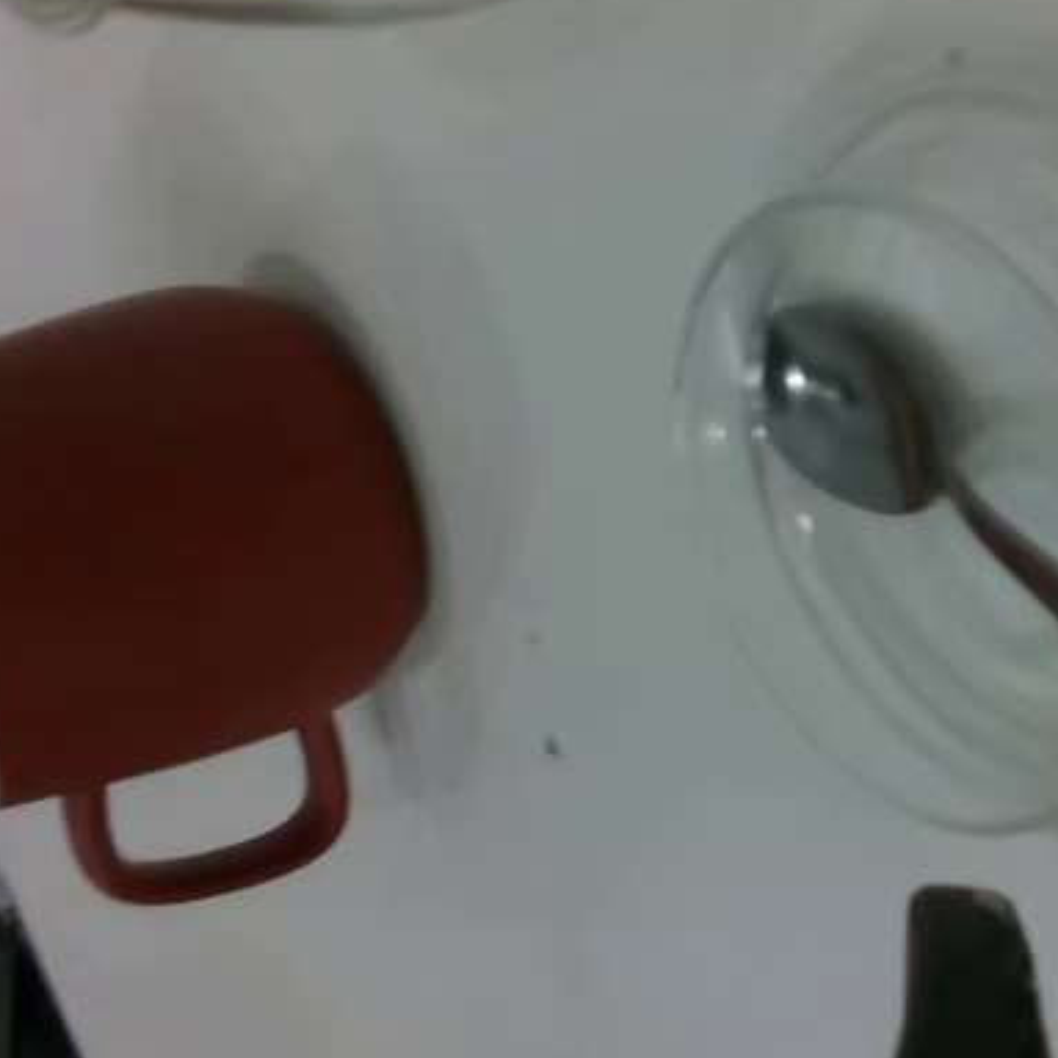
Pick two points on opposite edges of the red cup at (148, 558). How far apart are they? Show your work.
Actual size ≈ 12.4 cm
Opposite edges: (60, 319), (265, 876)
Size in pixels = √((265 - 60)² + (876 - 319)²) = 594 px
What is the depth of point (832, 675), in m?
0.24
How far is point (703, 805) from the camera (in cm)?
28.4
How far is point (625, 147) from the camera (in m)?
0.24
